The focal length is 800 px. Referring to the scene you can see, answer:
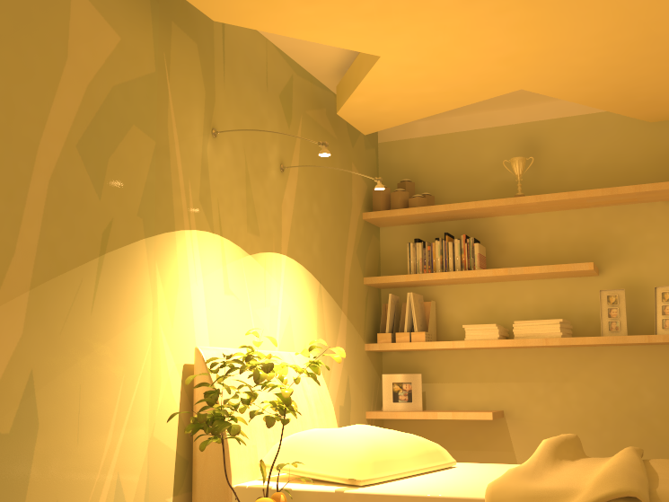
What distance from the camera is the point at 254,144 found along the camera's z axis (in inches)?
145

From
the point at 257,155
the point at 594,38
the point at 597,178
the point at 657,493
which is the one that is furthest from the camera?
the point at 597,178

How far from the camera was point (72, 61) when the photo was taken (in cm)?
258

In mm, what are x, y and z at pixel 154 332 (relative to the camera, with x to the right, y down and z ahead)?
(-649, 295, 2868)

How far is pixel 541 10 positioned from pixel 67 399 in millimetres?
2218

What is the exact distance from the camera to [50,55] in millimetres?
2493

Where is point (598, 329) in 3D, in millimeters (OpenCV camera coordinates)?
(1498, 444, 4518)

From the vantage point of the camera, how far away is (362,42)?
11.0ft

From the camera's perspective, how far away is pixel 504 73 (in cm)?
370

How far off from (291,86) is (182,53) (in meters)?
0.98

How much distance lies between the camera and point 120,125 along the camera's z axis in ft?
9.14

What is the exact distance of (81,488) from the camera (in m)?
2.46

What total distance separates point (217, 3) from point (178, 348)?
51.2 inches

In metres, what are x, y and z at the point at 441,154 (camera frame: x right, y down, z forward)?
(0.68, -0.61, 5.05)

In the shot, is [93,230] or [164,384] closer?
[93,230]

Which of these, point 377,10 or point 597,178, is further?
point 597,178

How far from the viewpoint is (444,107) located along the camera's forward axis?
4141 millimetres

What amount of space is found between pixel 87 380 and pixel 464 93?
234 centimetres

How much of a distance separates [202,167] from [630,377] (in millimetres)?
2684

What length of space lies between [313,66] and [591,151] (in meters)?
1.72

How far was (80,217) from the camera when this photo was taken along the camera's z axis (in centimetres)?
256

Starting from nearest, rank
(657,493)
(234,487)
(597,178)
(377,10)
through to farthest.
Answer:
(657,493) < (234,487) < (377,10) < (597,178)

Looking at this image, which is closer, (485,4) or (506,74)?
(485,4)
